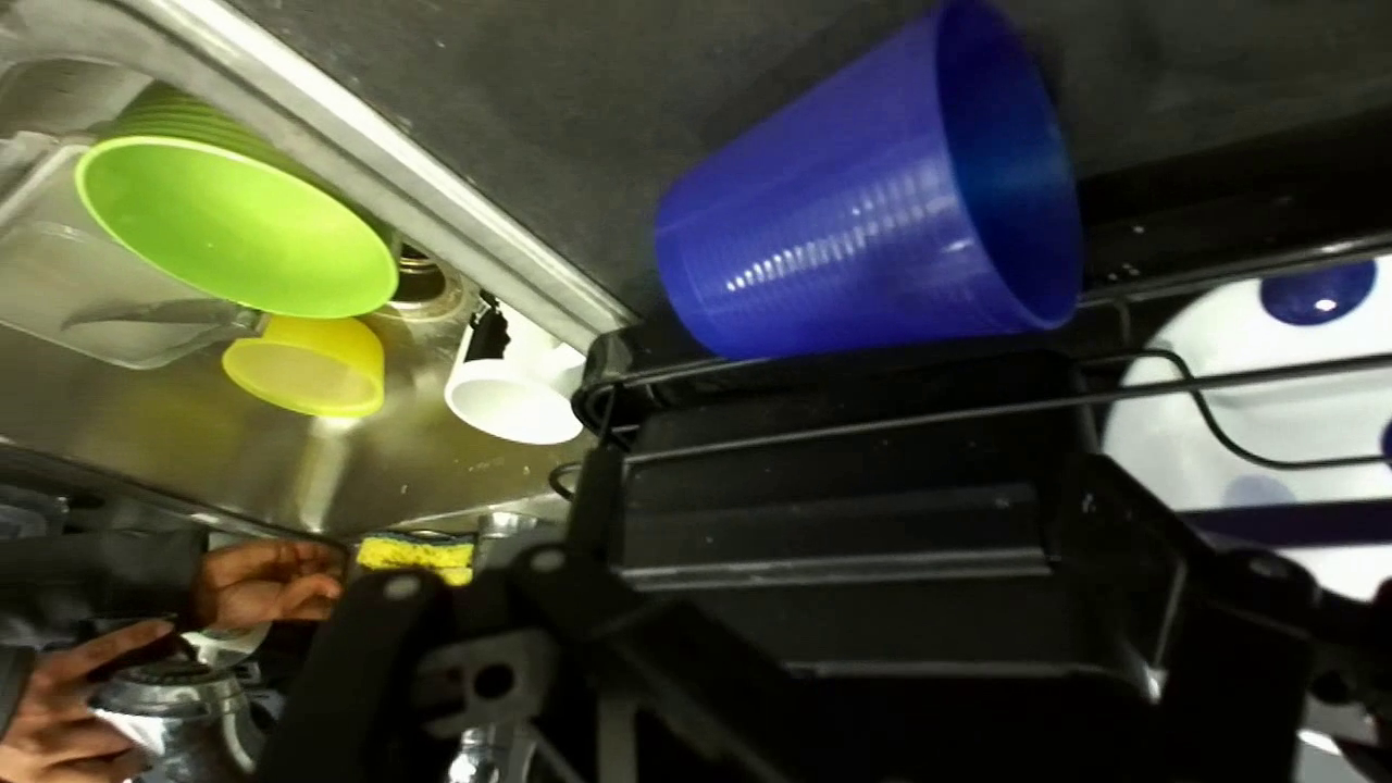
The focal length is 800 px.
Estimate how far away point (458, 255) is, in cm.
31.5
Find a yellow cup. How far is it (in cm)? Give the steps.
Position in the image: (309, 363)
Endpoints: (222, 366), (385, 368)
Size in the image = sqrt((385 - 222)^2 + (368 - 366)^2) = 163 px
Physical size ≈ 12.0 cm
Distance from the camera = focal length * physical size / size in the image = 800 * 12.0 / 163 = 58.9 cm
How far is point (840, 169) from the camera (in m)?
0.178
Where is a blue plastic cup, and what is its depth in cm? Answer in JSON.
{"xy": [839, 207], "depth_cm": 18.0}
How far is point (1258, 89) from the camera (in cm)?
21.3
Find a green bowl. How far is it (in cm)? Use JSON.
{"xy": [235, 228], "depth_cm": 40.4}
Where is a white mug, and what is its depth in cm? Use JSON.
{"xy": [518, 396], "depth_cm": 48.9}
